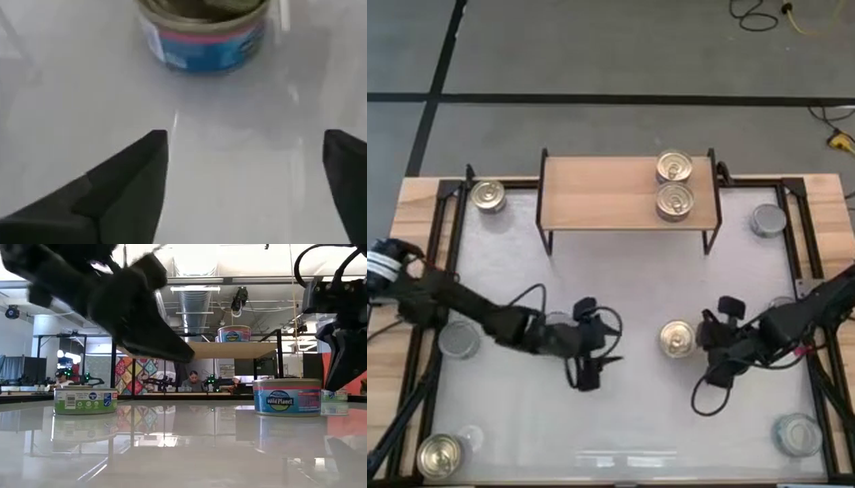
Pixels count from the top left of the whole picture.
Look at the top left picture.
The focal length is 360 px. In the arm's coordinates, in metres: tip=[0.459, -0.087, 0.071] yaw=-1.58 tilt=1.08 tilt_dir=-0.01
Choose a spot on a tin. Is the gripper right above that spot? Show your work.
Tin: at (203, 2)
Where the gripper would land: (236, 229)
Error right in the picture: about -0.017 m
Error up in the picture: about 0.110 m
Picture right, in the arm's axes = (cos(yaw), sin(yaw)) = (cos(-1.58), sin(-1.58)) = (-0.009, -1.000)
Picture up, in the arm's axes = (-sin(yaw), cos(yaw)) = (1.000, -0.009)
Move = error right * picture right + error up * picture up = -0.017 * (-0.009, -1.000) + 0.110 * (1.000, -0.009) = (0.110, 0.016) m
Target = tip + move = (0.459, -0.087) + (0.110, 0.016) = (0.569, -0.071) m
Distance to move = sqrt(0.110^2 + 0.016^2) = 0.111 m
Lined up (within 0.02 m)? 0.111 >= 0.02, so no
